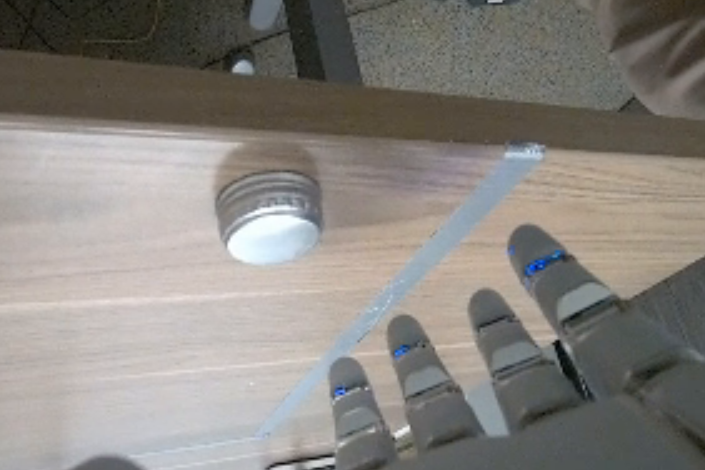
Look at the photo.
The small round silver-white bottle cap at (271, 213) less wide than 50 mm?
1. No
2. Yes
2
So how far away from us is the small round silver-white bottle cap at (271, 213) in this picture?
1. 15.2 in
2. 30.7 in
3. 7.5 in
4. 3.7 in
3
